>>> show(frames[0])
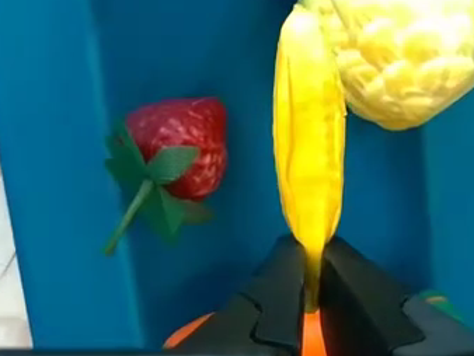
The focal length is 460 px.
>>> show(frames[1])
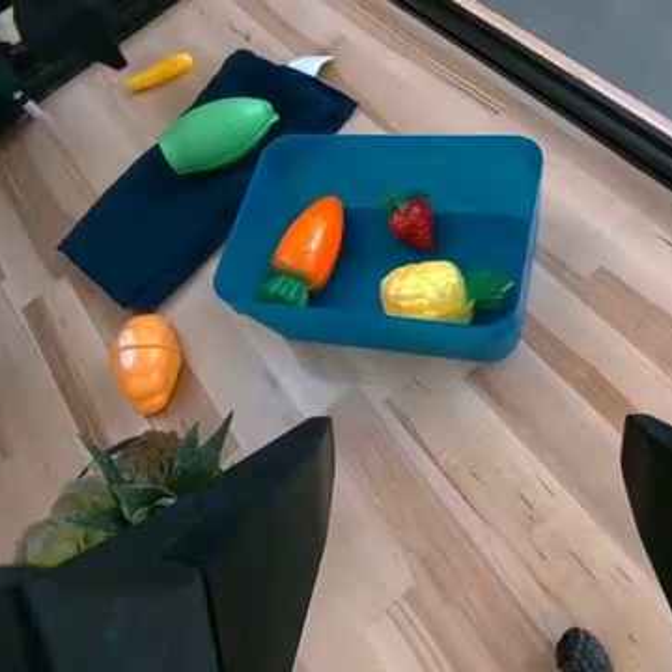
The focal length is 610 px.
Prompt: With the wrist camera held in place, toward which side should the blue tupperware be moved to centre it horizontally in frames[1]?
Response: left

